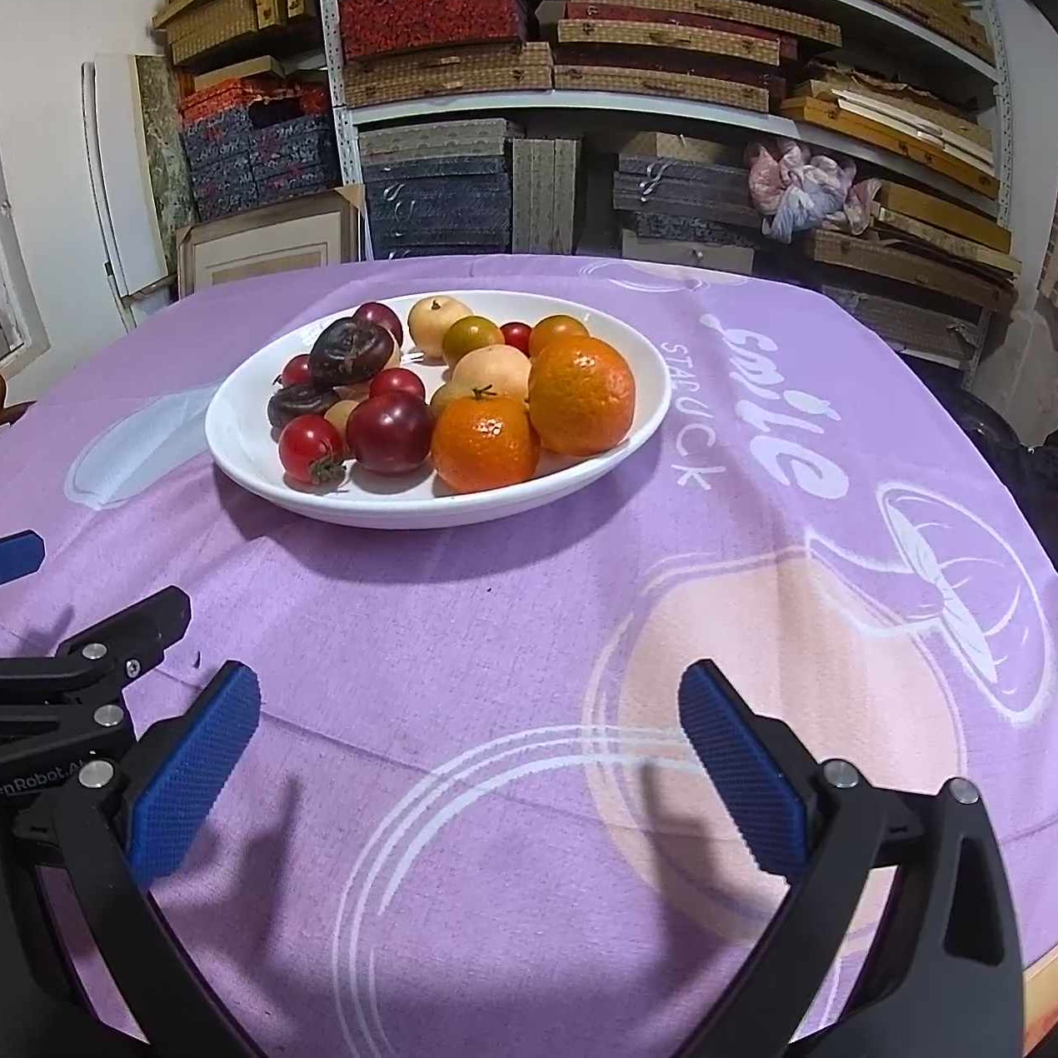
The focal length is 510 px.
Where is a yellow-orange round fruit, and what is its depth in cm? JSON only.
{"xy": [580, 390], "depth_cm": 18.3}
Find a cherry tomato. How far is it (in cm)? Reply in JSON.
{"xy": [311, 451], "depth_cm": 22.3}
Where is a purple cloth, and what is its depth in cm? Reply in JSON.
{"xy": [468, 837], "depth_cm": 12.8}
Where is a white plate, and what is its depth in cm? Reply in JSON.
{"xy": [227, 427], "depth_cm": 25.4}
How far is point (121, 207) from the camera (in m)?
1.045
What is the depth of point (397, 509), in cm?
17.9
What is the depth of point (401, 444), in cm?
22.0
